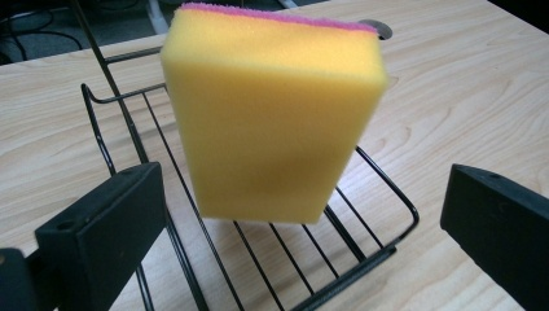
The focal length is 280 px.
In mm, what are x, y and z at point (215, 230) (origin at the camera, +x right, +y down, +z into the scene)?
(-42, 52, 198)

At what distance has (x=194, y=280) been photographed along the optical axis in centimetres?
17.6

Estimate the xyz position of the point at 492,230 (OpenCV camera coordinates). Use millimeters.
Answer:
(56, 19, 71)

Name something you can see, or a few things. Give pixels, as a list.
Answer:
- wire rack (382,253)

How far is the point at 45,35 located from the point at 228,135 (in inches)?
66.75

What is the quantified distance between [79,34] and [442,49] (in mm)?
1572

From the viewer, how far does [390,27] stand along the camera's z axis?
384 mm

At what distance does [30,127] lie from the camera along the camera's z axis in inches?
9.14

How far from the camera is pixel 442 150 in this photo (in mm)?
261

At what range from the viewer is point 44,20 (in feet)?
4.500

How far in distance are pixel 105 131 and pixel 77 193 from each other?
2.33 inches

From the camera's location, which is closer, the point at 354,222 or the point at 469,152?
the point at 354,222

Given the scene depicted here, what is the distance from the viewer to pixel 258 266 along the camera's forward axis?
18.5 cm

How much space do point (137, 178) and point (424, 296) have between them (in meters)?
0.195

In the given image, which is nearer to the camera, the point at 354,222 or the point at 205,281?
the point at 205,281

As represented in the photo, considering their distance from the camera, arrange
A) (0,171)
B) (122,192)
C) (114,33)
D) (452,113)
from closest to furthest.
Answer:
(122,192)
(0,171)
(452,113)
(114,33)

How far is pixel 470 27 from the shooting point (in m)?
0.405

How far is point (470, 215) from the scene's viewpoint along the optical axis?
3.08 inches
